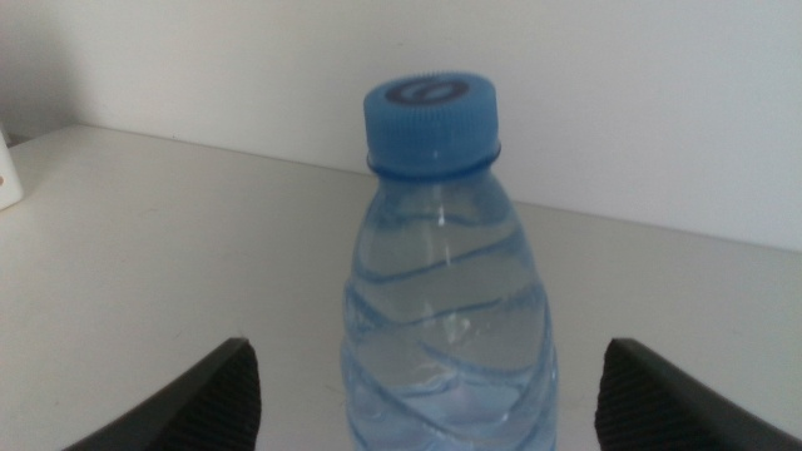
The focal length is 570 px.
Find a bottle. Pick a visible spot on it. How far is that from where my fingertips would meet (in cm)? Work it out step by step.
Where the fingertips would meet: at (432, 376), depth ≈ 11.9 cm
Bottle: at (449, 357), depth ≈ 28.7 cm
Ahead = object depth - fingertip depth = 28.7 - 11.9 = 16.8 cm
Right of the fingertips ≈ 1.8 cm
Down from the fingertips ≈ 3.5 cm
Straight-line distance = √(ahead² + right² + down²) = √(16.8² + 1.8² + 3.5²) = 17.3 cm
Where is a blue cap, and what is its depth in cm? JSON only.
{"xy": [430, 112], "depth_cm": 41.1}
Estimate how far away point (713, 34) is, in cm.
29.7
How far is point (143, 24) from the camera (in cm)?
51.7
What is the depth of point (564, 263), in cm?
34.7
